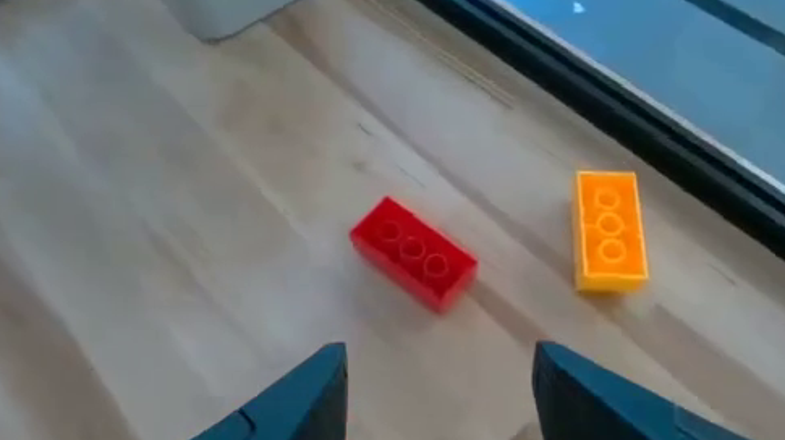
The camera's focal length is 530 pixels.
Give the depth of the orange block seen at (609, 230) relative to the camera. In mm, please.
That's 282 mm.
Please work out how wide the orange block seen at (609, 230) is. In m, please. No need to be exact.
That'd be about 0.04 m.
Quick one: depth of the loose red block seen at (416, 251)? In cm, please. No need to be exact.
It's 28 cm away.
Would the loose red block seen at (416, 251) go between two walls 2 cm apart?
No.
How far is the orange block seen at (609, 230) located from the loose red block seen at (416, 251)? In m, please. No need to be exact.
I get 0.10 m.
